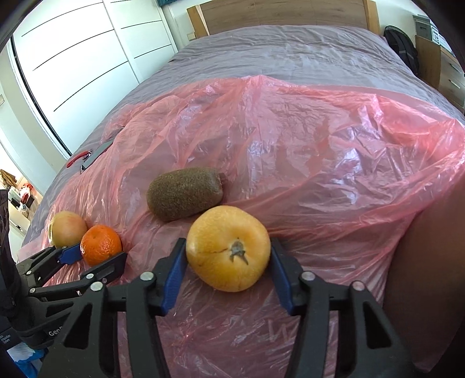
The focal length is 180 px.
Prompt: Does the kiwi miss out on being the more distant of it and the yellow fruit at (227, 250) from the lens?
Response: No.

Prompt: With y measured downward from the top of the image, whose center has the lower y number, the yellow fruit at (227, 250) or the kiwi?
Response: The kiwi.

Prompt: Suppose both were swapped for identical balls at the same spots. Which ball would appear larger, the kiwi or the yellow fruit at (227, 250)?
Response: The yellow fruit.

